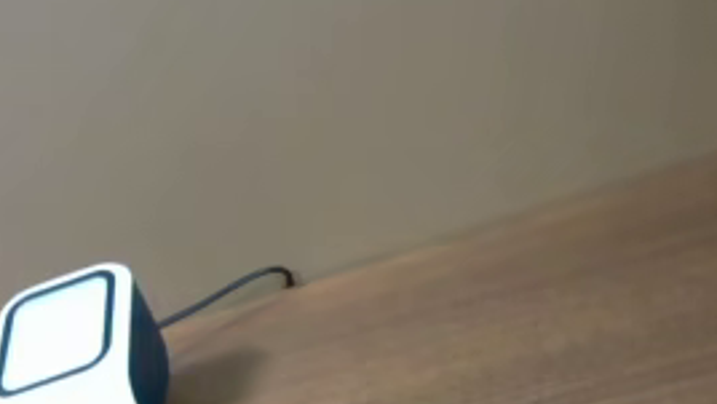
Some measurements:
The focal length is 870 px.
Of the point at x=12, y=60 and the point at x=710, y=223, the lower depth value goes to the point at x=710, y=223.
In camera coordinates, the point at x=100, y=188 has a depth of 62.8 centimetres.
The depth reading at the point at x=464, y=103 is 59.4 centimetres.
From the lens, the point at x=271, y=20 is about 57.8 centimetres away.
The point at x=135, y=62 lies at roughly 59.3 centimetres from the camera.
